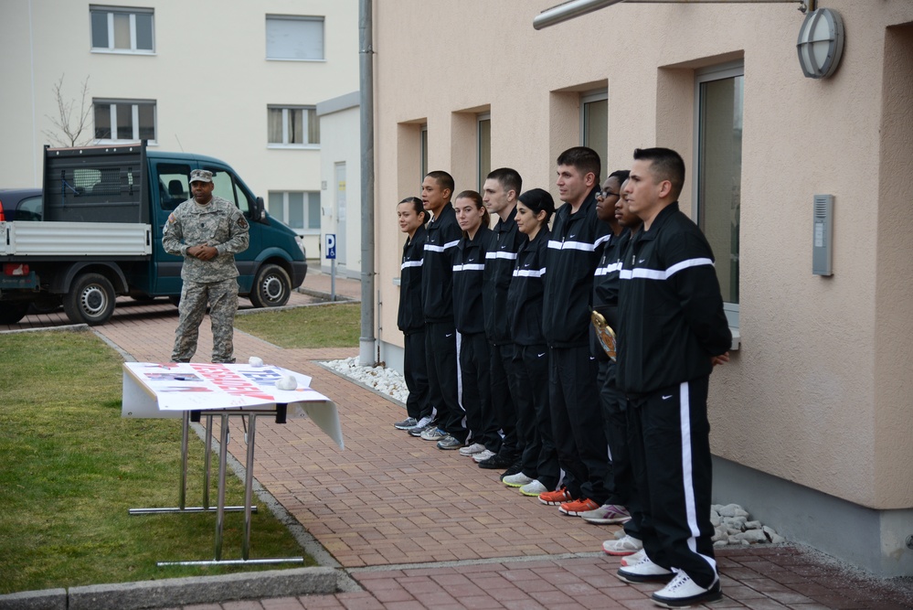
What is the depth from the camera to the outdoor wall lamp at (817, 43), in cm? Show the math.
Edge pixels: (824, 7), (816, 78)
True span parallel to the image plane ~ 34.5 cm
Span in pixels = sqrt((824 - 816)**2 + (78 - 7)**2) = 71 px
Focal length ~ 1140 px
Distance = focal length * true span / span in pixels = 1140 * 34.5 / 71 = 553.9 cm
